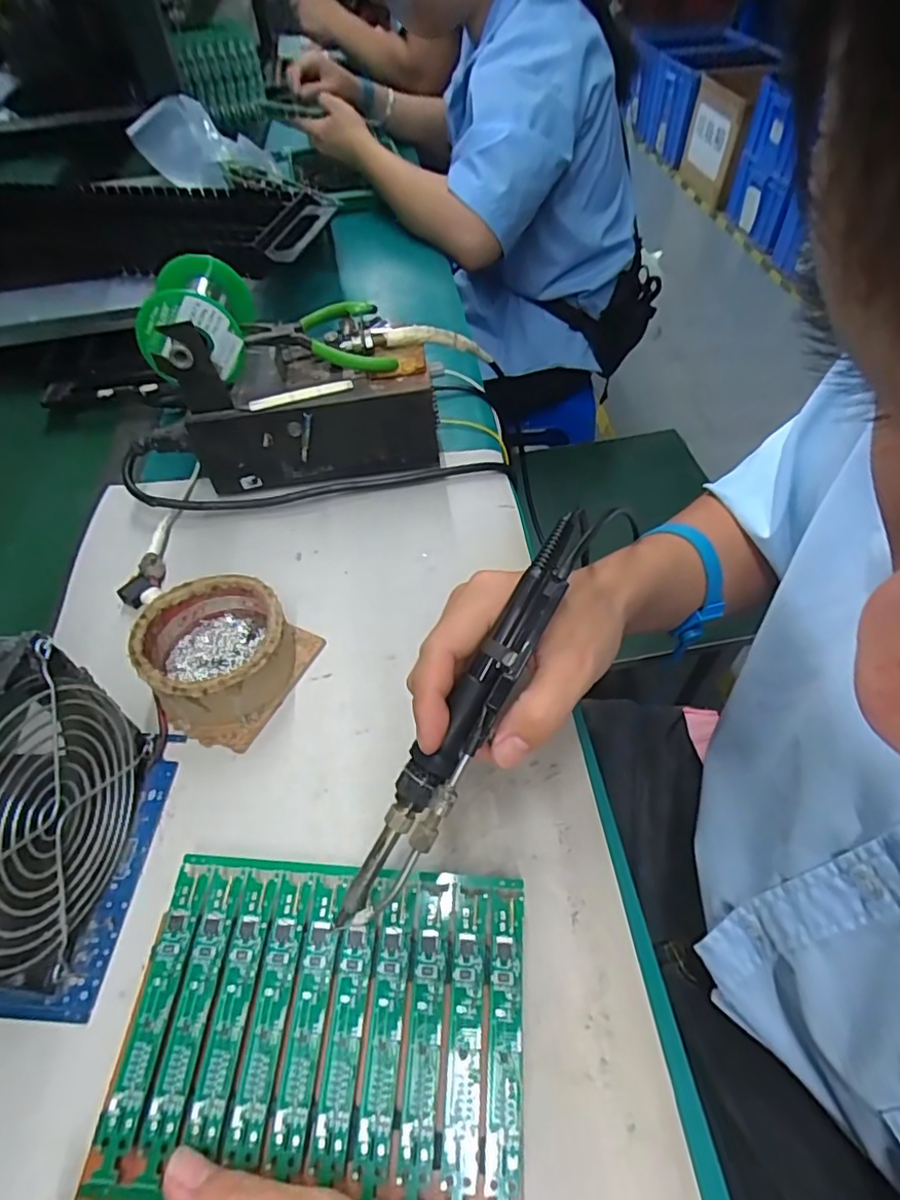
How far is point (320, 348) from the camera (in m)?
0.423
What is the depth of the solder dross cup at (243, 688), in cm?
35.3
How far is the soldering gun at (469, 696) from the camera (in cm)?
27.4
